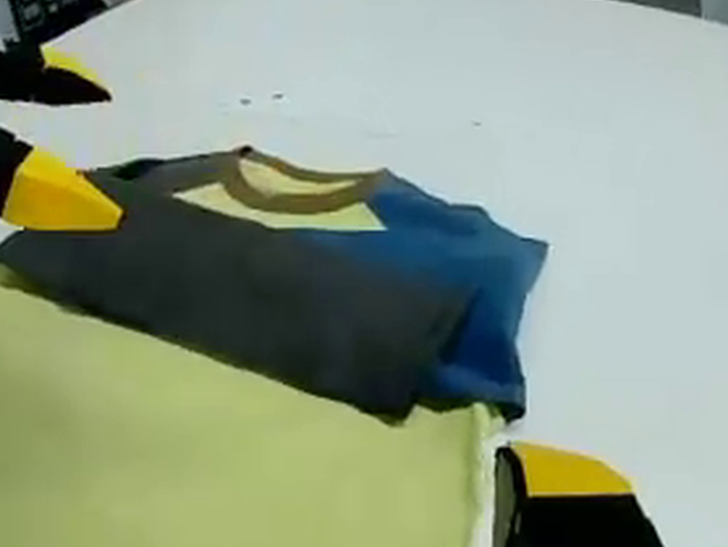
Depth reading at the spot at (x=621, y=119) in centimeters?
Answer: 50.2 cm
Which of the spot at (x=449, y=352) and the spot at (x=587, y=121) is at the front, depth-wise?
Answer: the spot at (x=449, y=352)
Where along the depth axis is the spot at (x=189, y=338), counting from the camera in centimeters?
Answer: 29.5 cm
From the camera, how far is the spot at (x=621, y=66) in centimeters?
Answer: 60.4 cm
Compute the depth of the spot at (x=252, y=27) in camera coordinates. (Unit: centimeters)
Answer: 72.2 cm
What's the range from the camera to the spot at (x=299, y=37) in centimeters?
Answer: 68.0 cm
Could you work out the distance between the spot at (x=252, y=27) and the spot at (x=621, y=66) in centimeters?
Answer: 51.4 cm
